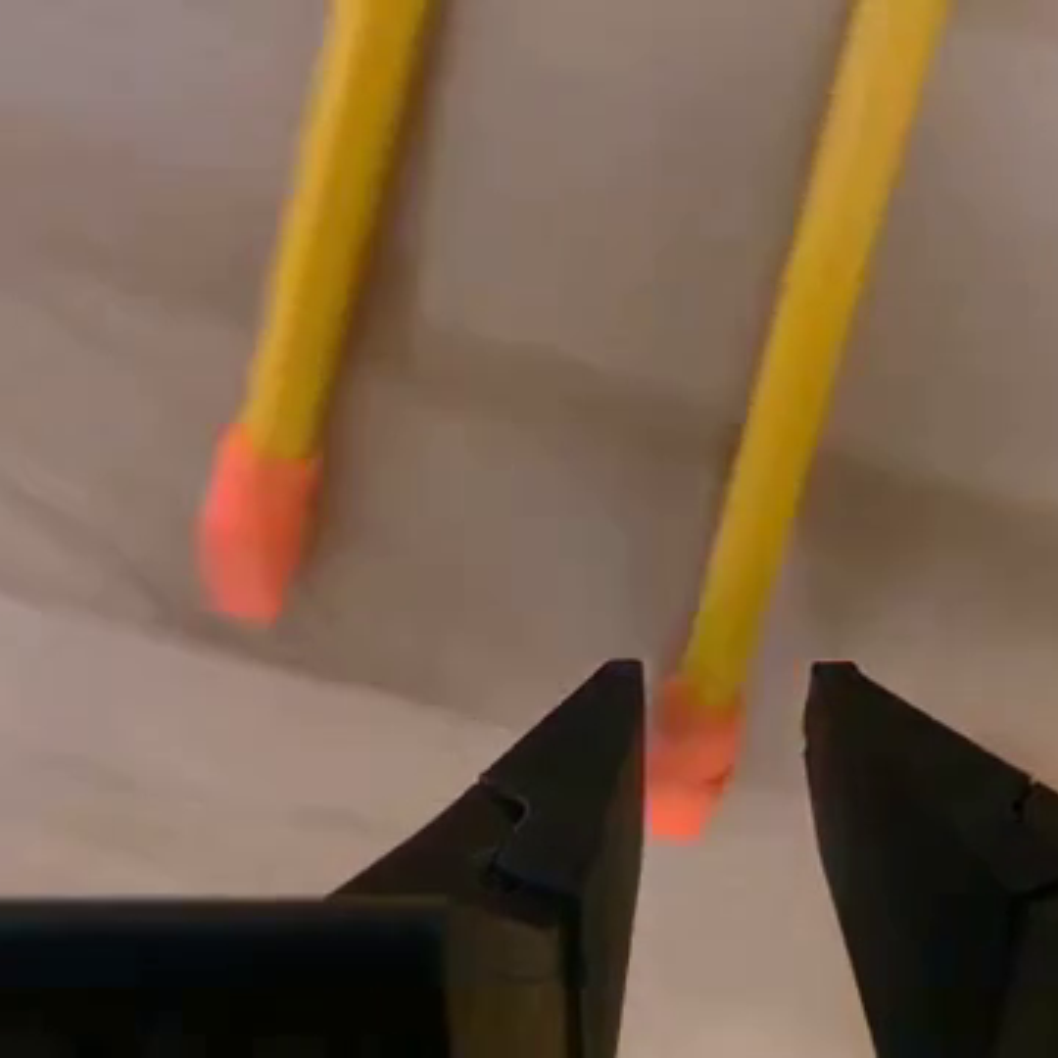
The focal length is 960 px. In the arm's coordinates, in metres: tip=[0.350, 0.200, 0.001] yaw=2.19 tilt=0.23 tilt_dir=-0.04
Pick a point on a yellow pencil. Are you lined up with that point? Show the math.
Yellow pencil: pixel (833, 221)
Where the gripper would land: (735, 692)
Error right in the image ~ 0.006 m
Error up in the image ~ 0.053 m
Image right, in the arm's axes = (cos(yaw), sin(yaw)) = (cos(2.19), sin(2.19)) = (-0.580, 0.814)
Image up, in the arm's axes = (-sin(yaw), cos(yaw)) = (-0.814, -0.580)
Move = error right * image right + error up * image up = 0.006 * (-0.580, 0.814) + 0.053 * (-0.814, -0.580) = (-0.047, -0.026) m
New position = tip + move = (0.350, 0.200) + (-0.047, -0.026) = (0.303, 0.174) m
Length of the move = sqrt((-0.047)**2 + (-0.026)**2) = 0.054 m
Lined up (within 0.02 m)? 0.054 >= 0.02, so no
